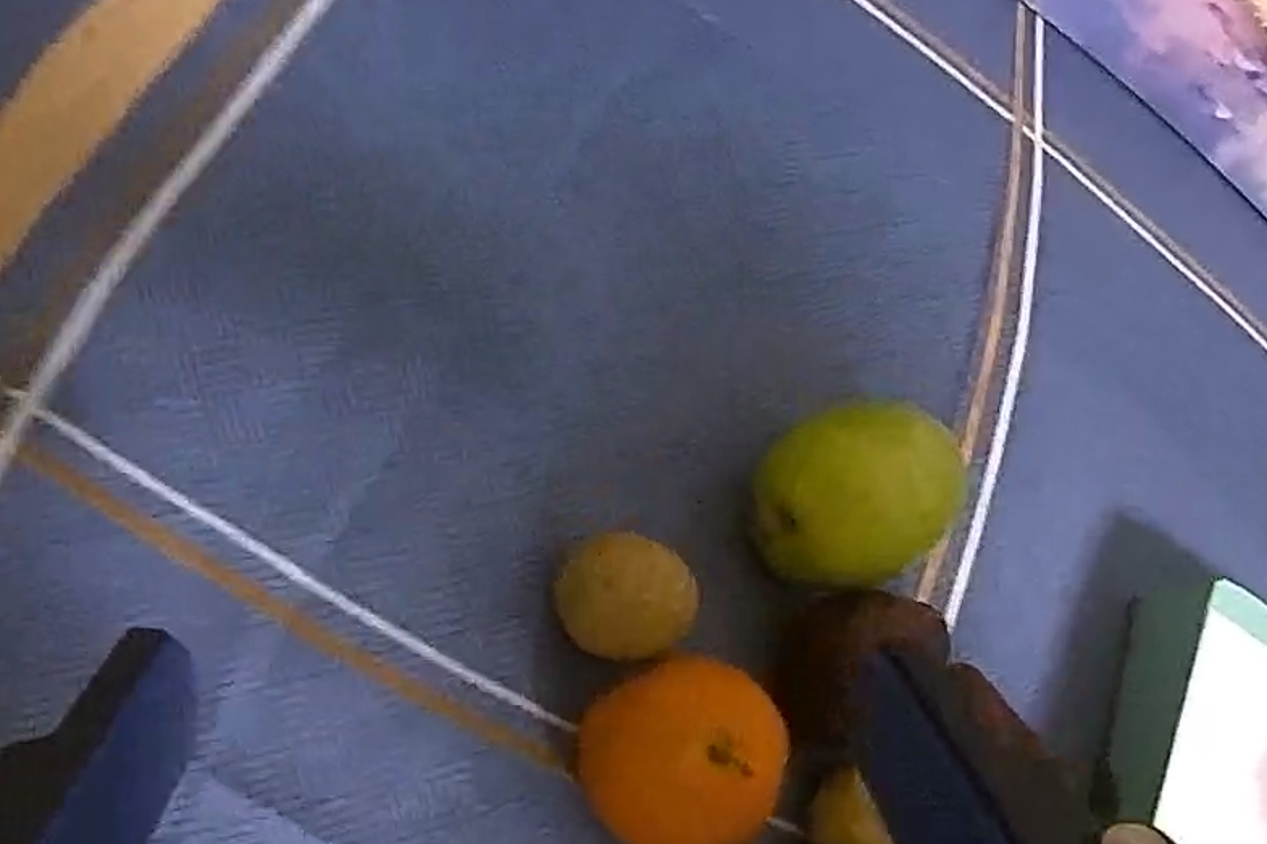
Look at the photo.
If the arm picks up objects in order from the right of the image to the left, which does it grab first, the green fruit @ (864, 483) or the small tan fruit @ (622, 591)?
the green fruit

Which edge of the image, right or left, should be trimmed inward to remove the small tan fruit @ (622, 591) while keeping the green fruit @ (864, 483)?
left

